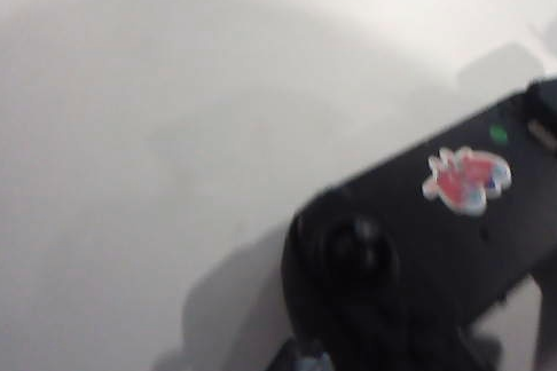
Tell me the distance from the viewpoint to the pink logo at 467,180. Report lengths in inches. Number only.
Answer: 10.0
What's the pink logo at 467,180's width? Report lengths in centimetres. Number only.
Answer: 3.9
